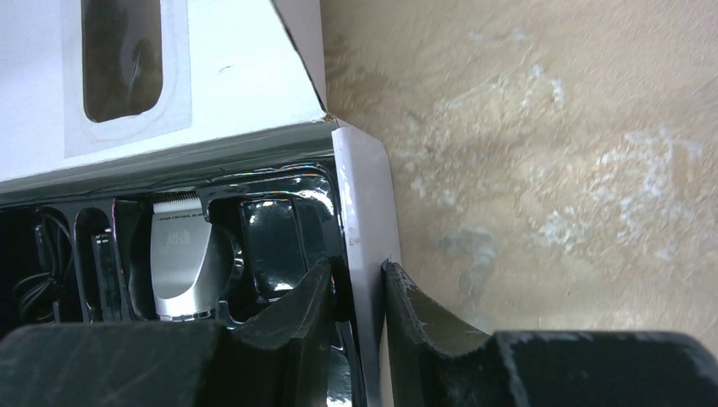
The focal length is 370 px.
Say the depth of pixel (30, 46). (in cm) 17.5 cm
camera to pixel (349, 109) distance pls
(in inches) 7.3 in
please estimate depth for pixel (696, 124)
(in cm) 14.3 cm
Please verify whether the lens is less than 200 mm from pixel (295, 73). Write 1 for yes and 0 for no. 1
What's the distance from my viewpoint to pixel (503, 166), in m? 0.165 m
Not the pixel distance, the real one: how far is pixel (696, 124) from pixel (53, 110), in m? 0.276 m
